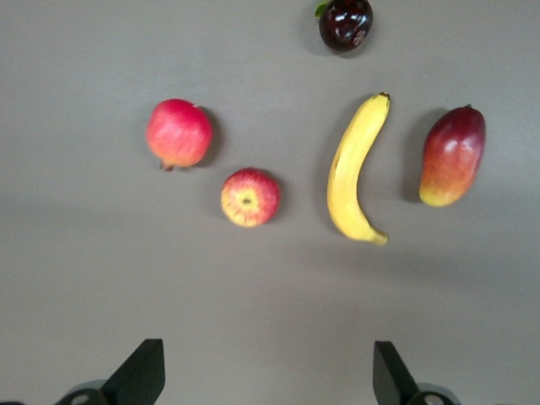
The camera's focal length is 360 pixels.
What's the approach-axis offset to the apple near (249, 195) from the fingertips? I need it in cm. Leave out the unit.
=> 26.7
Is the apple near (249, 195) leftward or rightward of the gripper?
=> left
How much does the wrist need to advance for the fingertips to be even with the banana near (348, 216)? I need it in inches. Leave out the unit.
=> 11.5
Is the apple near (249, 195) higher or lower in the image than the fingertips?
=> higher
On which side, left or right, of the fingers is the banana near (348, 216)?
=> right
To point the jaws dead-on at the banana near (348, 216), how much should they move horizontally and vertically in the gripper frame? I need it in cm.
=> right 8.2 and up 4.7
